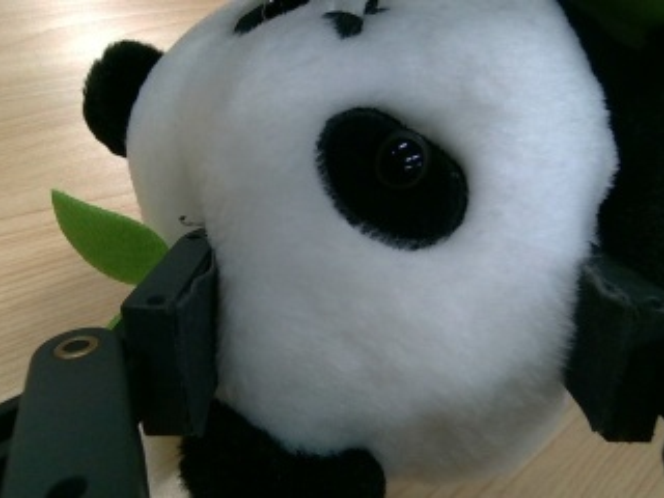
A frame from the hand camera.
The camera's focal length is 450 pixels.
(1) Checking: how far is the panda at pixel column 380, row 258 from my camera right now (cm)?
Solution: 8.3 cm
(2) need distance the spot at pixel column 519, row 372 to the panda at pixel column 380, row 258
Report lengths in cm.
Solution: 3.1 cm
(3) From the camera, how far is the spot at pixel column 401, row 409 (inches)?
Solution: 3.0 in
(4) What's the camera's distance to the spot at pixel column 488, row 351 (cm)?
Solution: 7.5 cm
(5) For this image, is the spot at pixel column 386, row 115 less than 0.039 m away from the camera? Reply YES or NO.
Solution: NO
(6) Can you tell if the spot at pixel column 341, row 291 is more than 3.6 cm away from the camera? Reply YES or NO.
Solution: YES
